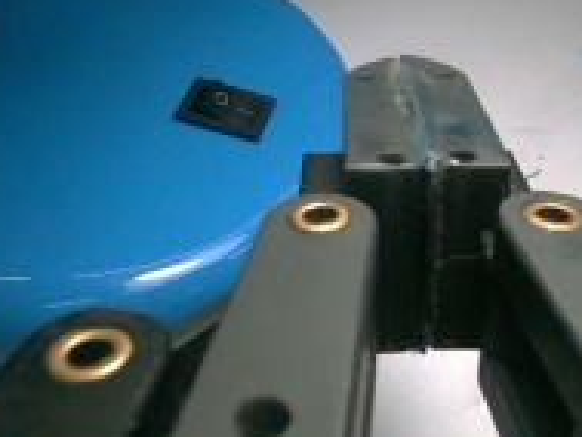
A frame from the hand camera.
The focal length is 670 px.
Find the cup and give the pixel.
Cup not found.

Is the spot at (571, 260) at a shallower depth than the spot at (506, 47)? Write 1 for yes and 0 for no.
1

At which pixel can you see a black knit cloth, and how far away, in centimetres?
Not in frame.

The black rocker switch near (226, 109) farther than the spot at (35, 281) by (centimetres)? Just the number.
3.0

